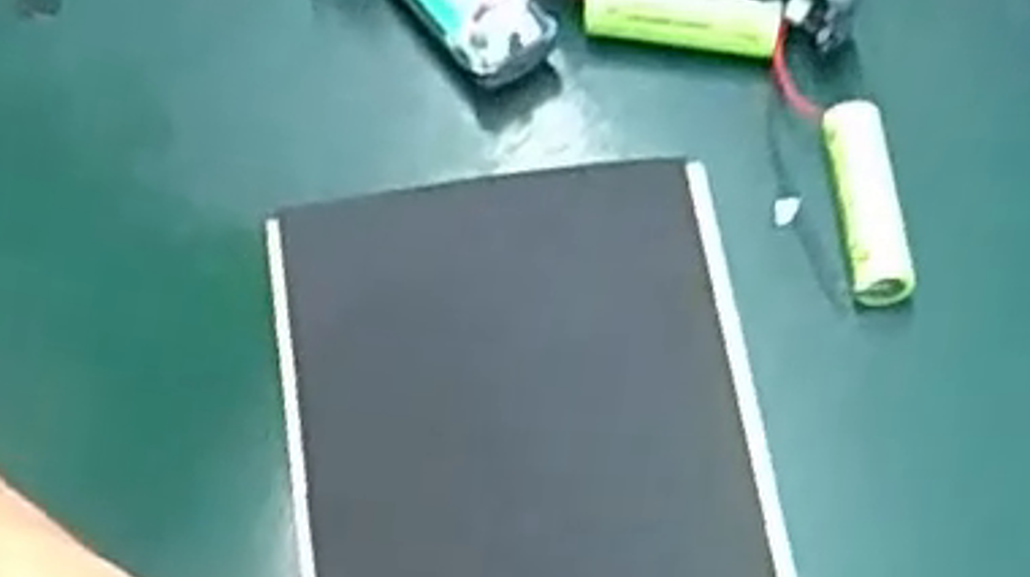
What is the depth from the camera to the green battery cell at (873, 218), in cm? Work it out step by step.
Opposite edges: (847, 99), (887, 310)
Physical size across the line of sight ~ 5.2 cm
Size in the image = sqrt((887 - 847)**2 + (310 - 99)**2) = 215 px
Focal length ~ 1620 px
Distance = focal length * physical size / size in the image = 1620 * 5.2 / 215 = 39.2 cm
